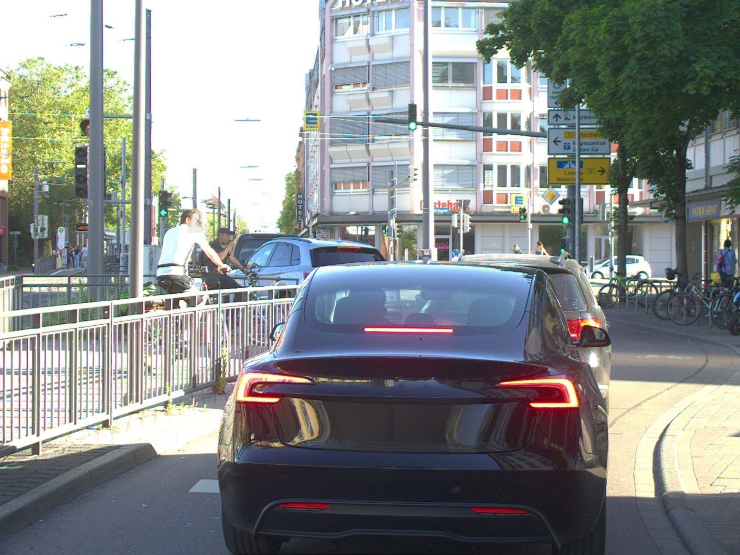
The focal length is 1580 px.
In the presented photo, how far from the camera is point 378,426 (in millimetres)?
6903

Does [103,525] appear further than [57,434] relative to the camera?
No

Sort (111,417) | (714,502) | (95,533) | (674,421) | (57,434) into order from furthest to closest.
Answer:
1. (674,421)
2. (111,417)
3. (57,434)
4. (714,502)
5. (95,533)

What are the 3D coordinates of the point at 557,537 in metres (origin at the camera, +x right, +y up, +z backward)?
(0.81, -1.12, -6.87)

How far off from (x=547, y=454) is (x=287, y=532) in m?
1.19

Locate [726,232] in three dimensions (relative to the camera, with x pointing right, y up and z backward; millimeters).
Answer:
(11344, 1414, -50611)

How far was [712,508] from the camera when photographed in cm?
937

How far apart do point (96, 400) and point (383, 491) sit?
4757mm

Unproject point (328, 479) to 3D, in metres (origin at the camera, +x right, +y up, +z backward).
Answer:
(-0.18, -0.87, -6.88)

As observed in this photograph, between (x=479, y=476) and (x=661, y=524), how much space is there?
2.54 metres

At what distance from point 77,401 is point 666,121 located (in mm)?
23980

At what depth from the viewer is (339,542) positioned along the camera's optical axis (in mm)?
6924

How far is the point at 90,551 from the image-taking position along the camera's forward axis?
7936 millimetres

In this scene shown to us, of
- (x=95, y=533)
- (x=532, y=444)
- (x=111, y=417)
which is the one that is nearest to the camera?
(x=532, y=444)

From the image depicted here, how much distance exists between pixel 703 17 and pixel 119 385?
846 inches

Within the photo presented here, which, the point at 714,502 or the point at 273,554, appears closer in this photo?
the point at 273,554

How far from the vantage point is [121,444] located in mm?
11152

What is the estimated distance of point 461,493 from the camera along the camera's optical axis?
22.2 ft

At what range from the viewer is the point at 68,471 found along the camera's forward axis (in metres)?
9.76

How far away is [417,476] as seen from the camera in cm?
683

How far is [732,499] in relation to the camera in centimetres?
976

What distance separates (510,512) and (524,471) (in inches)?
7.5

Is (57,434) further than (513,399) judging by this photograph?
Yes
